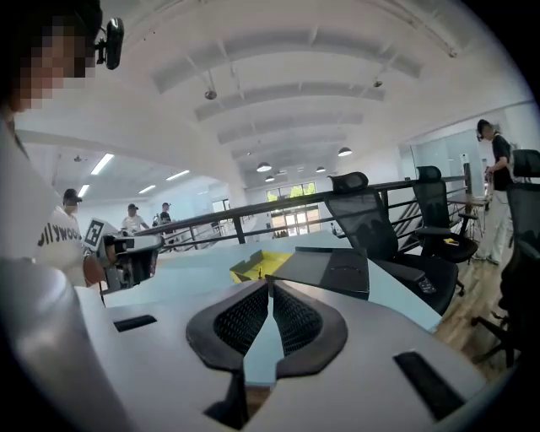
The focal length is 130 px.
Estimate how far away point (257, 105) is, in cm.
288.7
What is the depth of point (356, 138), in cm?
427.6
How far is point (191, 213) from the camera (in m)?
5.168
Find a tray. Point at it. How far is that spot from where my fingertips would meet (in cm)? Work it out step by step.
Where the fingertips would meet: at (262, 277), depth: about 10.7 cm
Tray: at (254, 264), depth: about 54.1 cm
Ahead = object depth - fingertip depth = 54.1 - 10.7 = 43.4 cm
Right of the fingertips: about -6.4 cm
Down from the fingertips: about 15.4 cm
Distance = sqrt(ahead^2 + right^2 + down^2) = sqrt(43.4^2 + (-6.4)^2 + 15.4^2) = 46.5 cm
